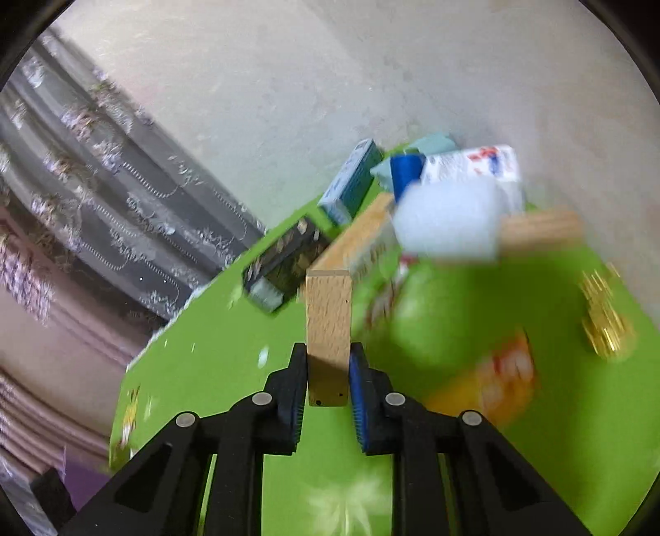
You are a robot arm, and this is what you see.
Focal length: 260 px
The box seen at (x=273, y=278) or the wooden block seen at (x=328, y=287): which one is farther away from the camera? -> the box
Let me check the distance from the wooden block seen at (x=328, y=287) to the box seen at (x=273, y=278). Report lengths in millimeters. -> 109 millimeters
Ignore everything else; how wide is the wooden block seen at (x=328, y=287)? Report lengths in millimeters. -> 18 millimeters
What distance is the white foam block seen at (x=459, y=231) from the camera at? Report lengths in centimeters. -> 12.2 centimeters
